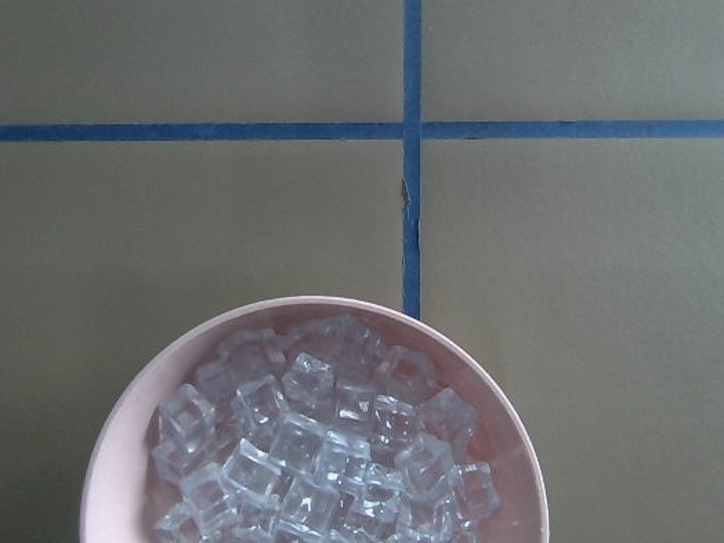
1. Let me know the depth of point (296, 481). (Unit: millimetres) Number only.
314
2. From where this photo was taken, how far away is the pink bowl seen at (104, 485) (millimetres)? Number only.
286
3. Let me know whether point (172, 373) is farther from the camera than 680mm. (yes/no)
no
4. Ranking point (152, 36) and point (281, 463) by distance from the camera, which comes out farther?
point (152, 36)
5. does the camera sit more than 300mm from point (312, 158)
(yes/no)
yes
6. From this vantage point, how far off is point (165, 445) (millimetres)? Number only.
320
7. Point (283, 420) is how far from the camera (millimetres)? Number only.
314
